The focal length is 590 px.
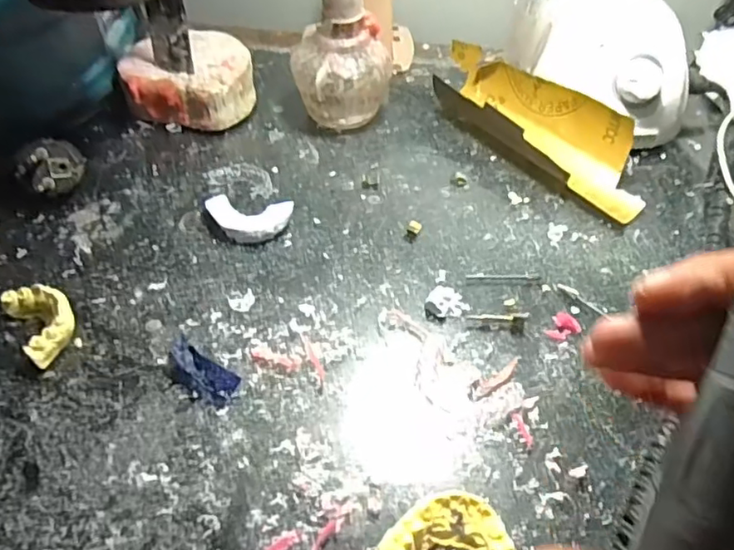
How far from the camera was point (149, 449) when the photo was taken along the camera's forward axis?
28.8 cm

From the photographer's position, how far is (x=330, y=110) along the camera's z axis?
45.0 centimetres

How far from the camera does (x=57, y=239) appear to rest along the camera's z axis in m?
0.378

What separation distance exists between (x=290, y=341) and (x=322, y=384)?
3.2 centimetres

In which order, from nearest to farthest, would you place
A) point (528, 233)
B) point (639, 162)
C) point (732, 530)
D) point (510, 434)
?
1. point (732, 530)
2. point (510, 434)
3. point (528, 233)
4. point (639, 162)

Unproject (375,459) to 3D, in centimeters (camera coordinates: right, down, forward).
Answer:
(0.4, 9.0, 28.7)

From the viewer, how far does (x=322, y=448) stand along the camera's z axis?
0.290m

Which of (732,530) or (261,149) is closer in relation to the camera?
(732,530)

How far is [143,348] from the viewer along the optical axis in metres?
0.325

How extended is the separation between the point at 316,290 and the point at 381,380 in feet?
0.240

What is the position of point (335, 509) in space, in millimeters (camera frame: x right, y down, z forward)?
(-14, 107, 270)

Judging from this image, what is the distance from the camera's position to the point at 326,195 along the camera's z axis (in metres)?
0.413

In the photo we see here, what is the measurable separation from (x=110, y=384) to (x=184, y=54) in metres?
0.250

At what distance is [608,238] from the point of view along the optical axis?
392 mm

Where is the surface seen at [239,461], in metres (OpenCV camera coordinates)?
(-0.060, 0.089, 0.285)

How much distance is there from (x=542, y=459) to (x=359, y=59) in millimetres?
298

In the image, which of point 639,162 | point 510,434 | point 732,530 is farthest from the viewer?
point 639,162

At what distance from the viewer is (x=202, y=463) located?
284 millimetres

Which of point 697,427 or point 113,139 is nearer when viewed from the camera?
point 697,427

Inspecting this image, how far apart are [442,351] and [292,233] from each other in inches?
5.03

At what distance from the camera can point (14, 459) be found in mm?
284

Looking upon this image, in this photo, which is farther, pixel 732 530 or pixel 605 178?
pixel 605 178

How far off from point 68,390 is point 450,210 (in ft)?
0.832
